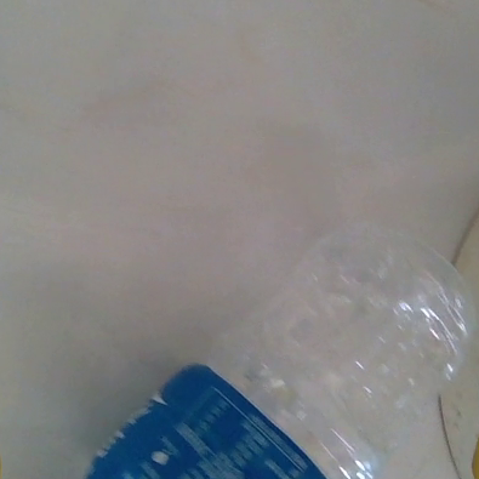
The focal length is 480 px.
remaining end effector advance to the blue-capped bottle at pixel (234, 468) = 0.6 in
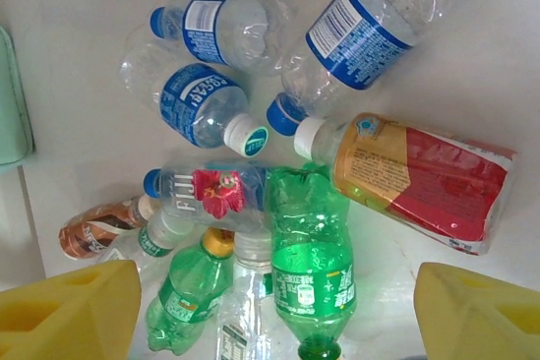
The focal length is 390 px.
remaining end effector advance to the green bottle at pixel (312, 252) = 5.2 in
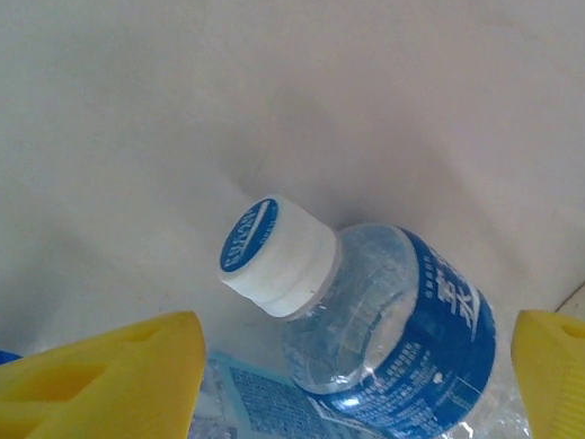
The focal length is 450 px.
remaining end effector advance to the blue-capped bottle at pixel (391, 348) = 0.8 in
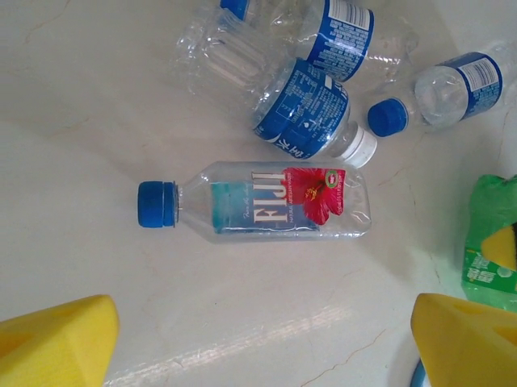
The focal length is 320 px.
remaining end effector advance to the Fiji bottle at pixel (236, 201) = 4.3 in
